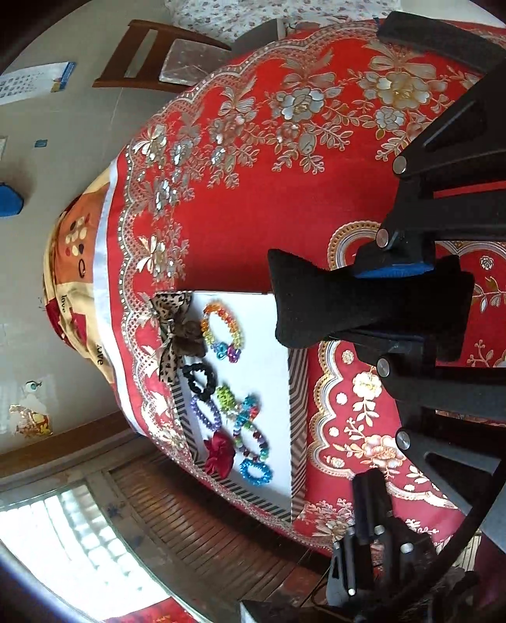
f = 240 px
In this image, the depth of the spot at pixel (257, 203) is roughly 23.2 cm.
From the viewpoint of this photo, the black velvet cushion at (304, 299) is 11.3 cm away.
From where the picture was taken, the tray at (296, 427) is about 21.5 cm away.
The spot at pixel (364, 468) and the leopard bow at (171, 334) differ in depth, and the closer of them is the spot at pixel (364, 468).
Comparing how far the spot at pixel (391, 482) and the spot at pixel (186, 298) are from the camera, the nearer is the spot at pixel (391, 482).
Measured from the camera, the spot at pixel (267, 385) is 26.5 cm away.
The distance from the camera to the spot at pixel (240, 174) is 23.7 cm.
